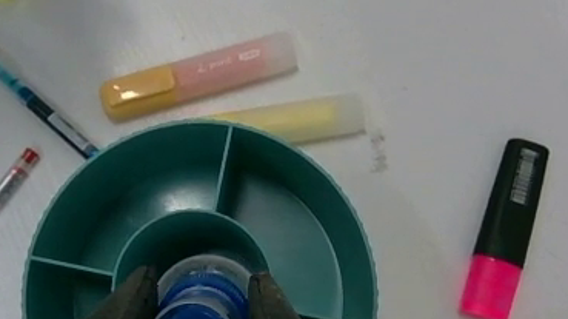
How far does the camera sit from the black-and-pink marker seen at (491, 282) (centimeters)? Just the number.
32.7
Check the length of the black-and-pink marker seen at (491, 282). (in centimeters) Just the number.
10.3
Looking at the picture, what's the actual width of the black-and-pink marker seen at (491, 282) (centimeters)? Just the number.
2.6
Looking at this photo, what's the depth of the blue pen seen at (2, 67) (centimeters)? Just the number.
36.7
